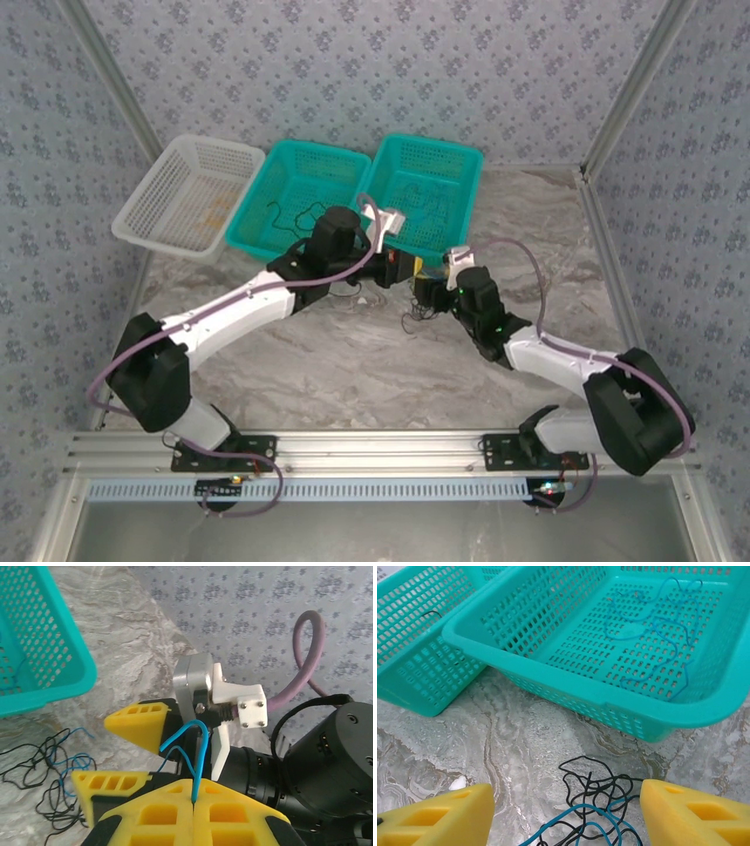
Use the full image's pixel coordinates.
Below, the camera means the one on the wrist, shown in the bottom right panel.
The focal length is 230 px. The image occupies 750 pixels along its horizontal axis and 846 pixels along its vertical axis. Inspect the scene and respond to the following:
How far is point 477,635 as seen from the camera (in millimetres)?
250

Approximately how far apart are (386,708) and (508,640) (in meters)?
0.232

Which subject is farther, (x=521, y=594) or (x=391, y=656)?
(x=391, y=656)

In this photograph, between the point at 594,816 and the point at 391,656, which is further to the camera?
the point at 391,656

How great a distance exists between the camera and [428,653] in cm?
24.5

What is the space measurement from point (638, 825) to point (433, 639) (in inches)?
10.49

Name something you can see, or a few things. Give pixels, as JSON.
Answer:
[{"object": "loose blue wire", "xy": [661, 635]}, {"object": "cables", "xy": [601, 796]}]

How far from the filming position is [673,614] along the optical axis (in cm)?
31.6

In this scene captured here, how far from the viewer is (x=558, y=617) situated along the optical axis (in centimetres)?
33.7

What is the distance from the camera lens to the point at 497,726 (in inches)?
10.81

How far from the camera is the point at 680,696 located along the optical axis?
233 millimetres

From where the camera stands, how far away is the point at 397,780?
0.262m

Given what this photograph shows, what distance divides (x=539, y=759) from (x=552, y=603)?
22.2 centimetres

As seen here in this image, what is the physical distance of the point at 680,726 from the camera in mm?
113

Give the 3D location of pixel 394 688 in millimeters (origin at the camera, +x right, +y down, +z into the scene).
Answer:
(-177, -18, 235)

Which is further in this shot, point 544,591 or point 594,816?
point 544,591

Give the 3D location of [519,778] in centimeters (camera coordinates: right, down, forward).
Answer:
(-4.5, 7.3, 22.8)

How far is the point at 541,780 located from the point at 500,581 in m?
0.229
